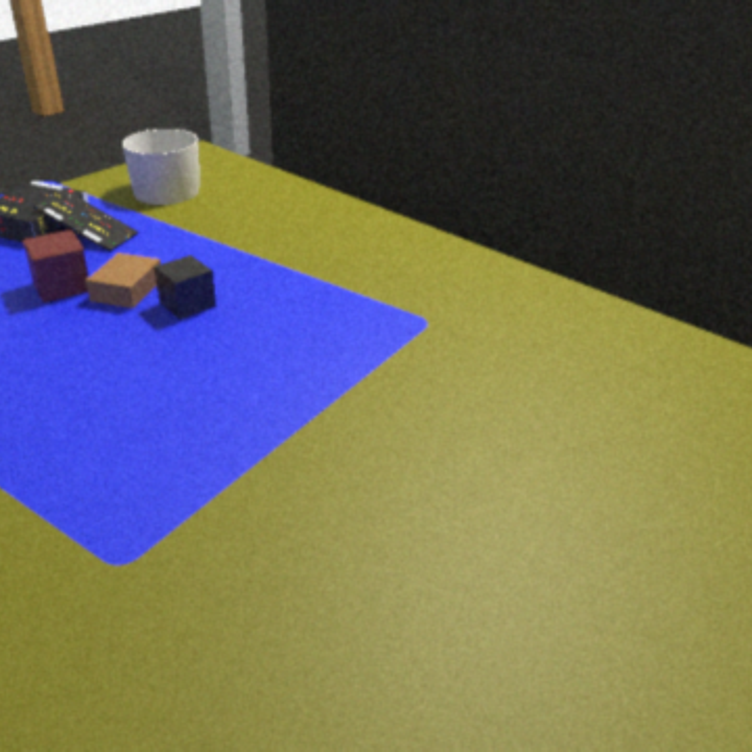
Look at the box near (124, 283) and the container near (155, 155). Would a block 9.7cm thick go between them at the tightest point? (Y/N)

Y.

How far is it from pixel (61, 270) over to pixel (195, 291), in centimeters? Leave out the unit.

14.6

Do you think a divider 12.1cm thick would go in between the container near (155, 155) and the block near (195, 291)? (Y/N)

Y.

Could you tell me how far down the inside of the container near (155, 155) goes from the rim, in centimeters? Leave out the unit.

6.5

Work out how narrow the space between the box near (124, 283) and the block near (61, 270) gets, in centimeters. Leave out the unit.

0.8

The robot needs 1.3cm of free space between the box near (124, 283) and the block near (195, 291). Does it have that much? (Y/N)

Y.

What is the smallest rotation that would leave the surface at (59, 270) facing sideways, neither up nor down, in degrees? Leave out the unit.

0

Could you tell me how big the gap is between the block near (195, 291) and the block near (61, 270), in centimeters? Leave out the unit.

7.9

